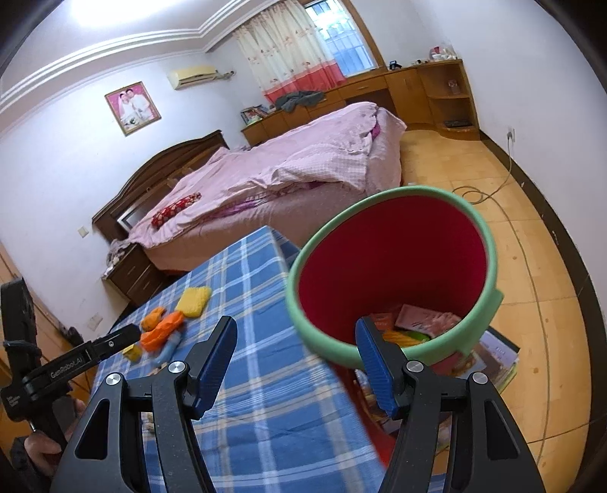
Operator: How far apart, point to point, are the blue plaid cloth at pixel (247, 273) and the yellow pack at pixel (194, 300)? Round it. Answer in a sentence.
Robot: I'd say 0.1 m.
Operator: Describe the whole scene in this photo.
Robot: A wide-angle, tilted view shows a bedroom with a pink-covered bed, wooden furniture and a curtained window. In the foreground, small colorful items lie on a blue plaid cloth next to a tilted bin with a red interior and a green rim. Black gripper jaws with blue pads reach in from the bottom of the view.
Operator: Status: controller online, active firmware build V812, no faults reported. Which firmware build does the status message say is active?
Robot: The active firmware build is V812.
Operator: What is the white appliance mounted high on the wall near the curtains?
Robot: It is an air conditioner.
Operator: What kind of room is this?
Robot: It is a bedroom.
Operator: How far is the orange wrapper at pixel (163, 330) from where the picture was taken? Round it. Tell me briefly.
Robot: 0.3 m or so.
